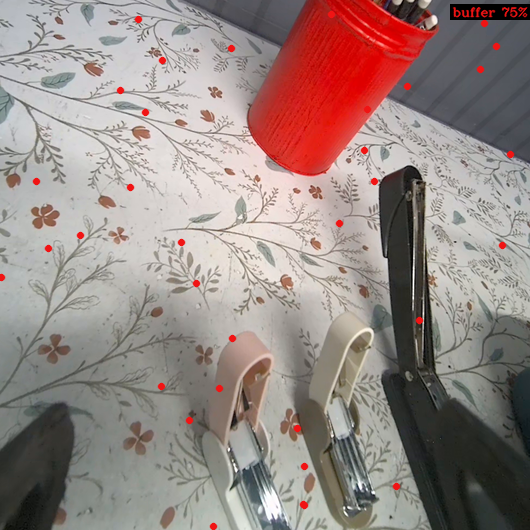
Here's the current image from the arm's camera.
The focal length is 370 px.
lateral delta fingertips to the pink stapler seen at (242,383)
Left 0.3 centimeters.
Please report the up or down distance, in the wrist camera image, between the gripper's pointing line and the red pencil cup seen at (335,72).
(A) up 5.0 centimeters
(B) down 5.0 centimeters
(A) up 5.0 centimeters
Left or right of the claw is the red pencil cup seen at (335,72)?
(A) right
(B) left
(A) right
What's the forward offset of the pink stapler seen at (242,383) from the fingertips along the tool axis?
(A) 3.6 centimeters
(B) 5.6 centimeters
(B) 5.6 centimeters
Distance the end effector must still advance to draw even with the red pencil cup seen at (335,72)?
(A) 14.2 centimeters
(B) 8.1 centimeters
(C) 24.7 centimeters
(C) 24.7 centimeters
